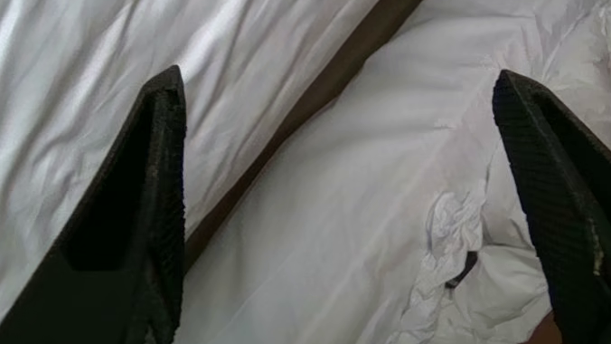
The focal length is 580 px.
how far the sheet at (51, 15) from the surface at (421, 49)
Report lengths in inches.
36.5
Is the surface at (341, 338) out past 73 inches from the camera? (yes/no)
No
